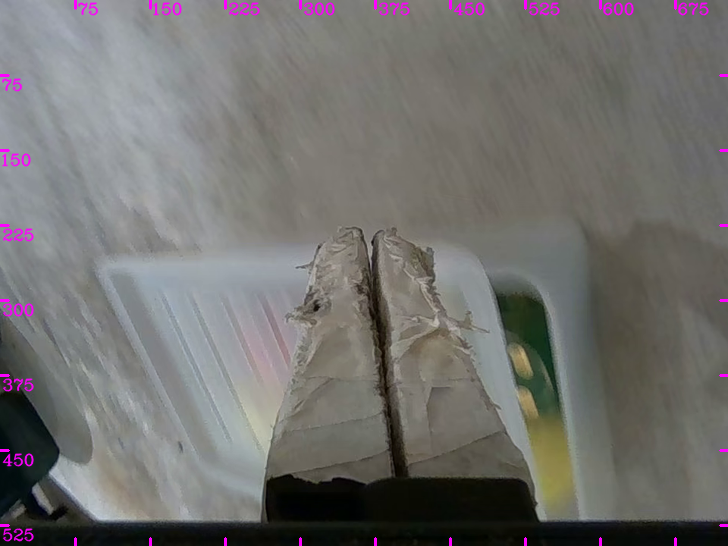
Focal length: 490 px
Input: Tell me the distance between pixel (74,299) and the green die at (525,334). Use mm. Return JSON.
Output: {"answer_mm": 595}
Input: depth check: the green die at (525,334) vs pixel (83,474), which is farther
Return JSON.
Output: {"answer": "pixel (83,474)"}
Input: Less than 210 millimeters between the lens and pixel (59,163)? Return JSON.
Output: {"answer": false}
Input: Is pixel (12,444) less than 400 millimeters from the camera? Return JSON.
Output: {"answer": false}
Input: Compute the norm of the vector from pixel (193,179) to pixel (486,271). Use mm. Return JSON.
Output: {"answer_mm": 236}
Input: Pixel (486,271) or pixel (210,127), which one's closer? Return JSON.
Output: {"answer": "pixel (486,271)"}
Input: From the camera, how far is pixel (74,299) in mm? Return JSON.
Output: {"answer_mm": 624}
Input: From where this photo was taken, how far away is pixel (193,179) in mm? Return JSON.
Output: {"answer_mm": 370}
